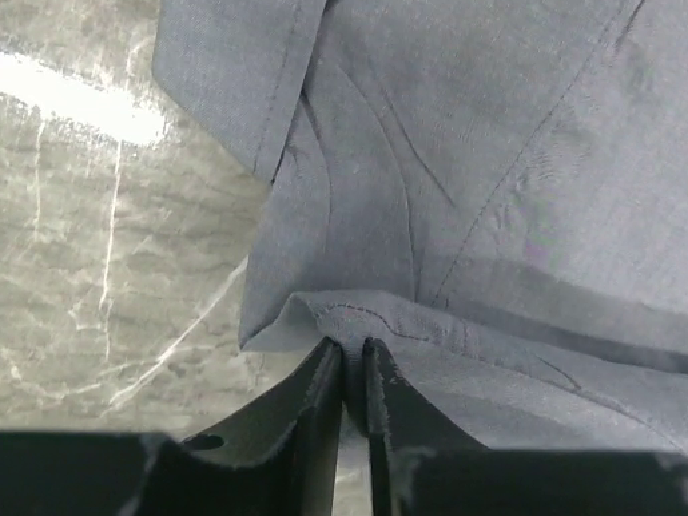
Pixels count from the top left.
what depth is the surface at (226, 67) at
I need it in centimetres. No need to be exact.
15

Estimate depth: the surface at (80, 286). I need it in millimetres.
194

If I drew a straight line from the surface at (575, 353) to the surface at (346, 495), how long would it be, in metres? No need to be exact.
0.14

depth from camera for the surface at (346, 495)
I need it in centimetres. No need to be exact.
28

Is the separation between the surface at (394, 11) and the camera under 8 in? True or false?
true

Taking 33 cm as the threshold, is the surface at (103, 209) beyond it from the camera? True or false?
false

